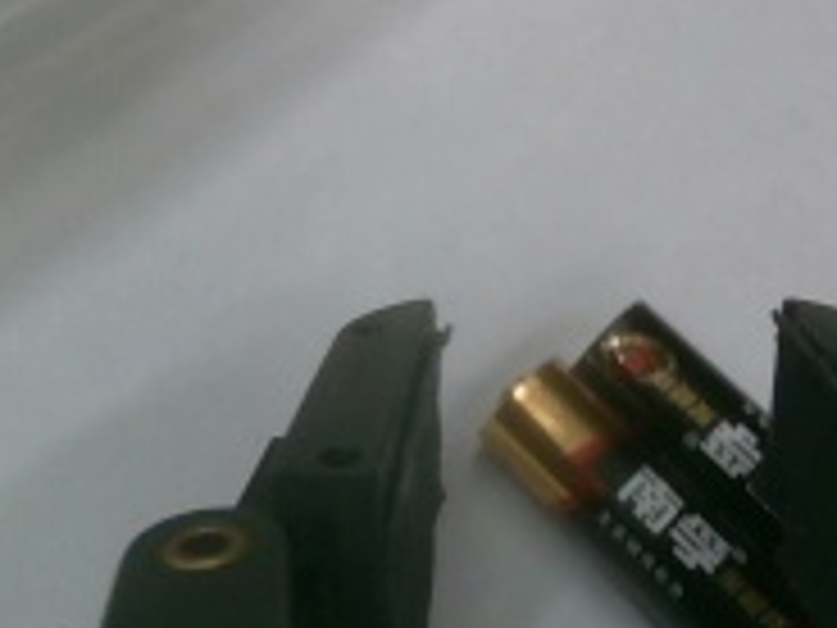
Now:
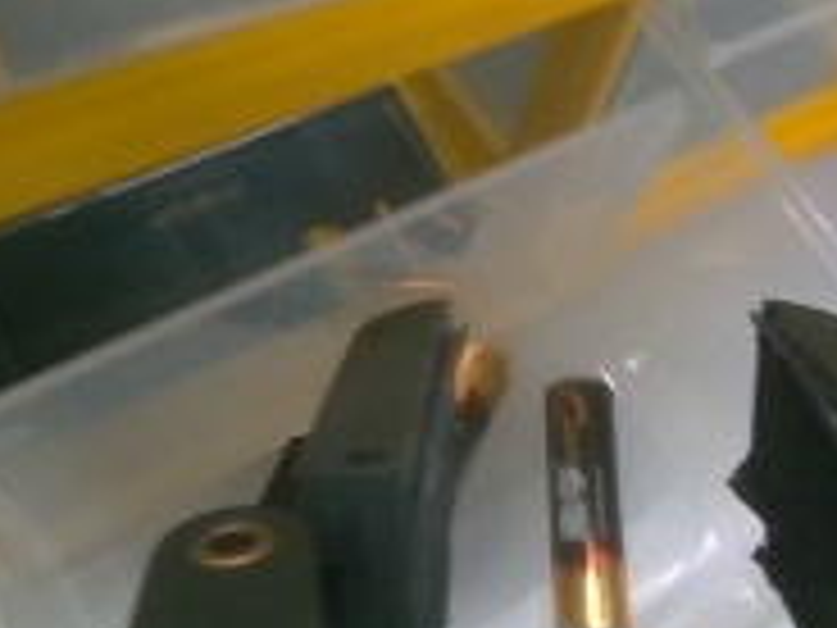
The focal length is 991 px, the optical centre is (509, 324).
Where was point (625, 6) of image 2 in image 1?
out of view
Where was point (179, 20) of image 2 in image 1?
out of view
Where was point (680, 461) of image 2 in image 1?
out of view
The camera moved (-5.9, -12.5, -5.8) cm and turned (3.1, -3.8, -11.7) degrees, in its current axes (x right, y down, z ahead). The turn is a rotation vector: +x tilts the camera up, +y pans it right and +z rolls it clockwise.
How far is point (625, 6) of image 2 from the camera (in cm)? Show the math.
Match in image 1: out of view, so can't triangulate
Depth ≈ 15.3 cm
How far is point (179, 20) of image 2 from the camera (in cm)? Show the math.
Match in image 1: out of view, so can't triangulate
Depth ≈ 11.0 cm
